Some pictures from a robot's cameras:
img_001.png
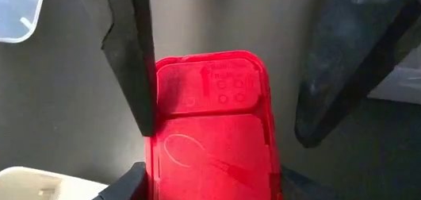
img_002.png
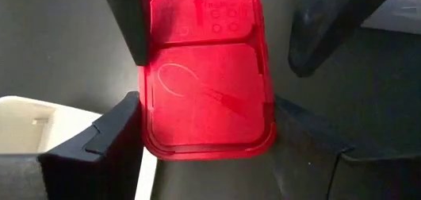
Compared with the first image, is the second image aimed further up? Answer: no
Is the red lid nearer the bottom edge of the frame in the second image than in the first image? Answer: no
